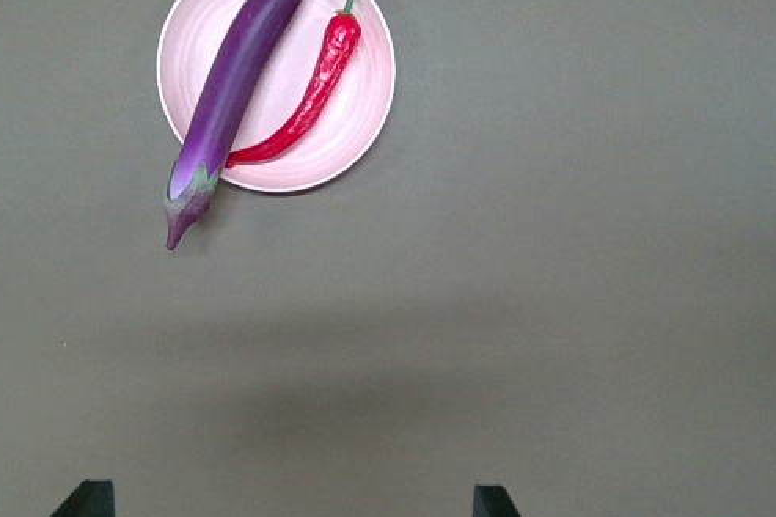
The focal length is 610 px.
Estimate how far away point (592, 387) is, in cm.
55.9
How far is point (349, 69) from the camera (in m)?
0.520
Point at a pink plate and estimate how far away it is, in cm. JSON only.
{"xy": [198, 19], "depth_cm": 50.7}
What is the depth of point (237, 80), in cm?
48.7
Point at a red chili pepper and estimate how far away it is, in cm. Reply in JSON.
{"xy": [341, 35], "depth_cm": 50.3}
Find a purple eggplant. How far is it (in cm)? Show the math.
Location: (269, 8)
Edge pixels: (201, 91), (245, 111)
Size in pixels = sqrt((245 - 201)**2 + (111 - 91)**2) = 48 px
Actual size ~ 3.8 cm
Distance from the camera = focal length * actual size / size in pixels = 610 * 3.8 / 48 = 48.3 cm
